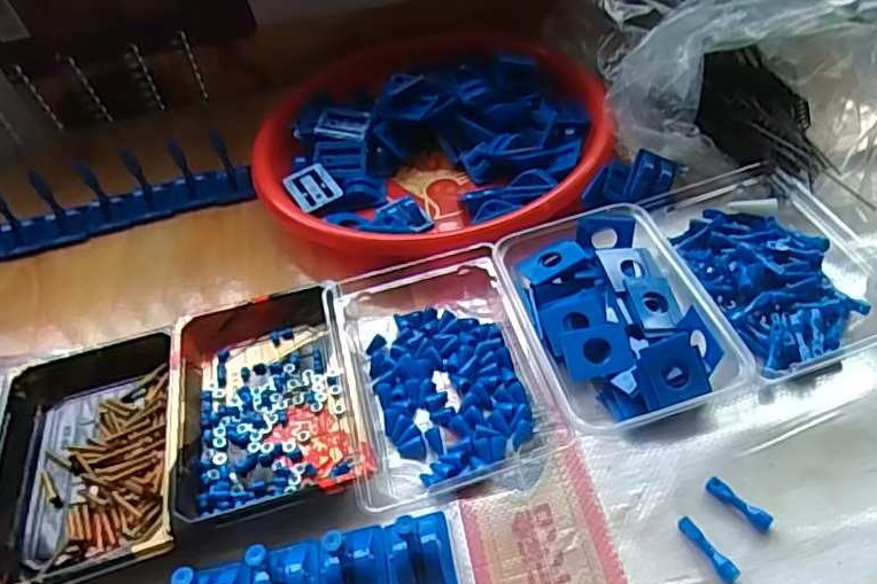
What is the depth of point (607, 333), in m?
0.41
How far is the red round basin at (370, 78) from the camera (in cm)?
58.0
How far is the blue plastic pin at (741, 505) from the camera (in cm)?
35.4
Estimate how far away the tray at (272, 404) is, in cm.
41.0
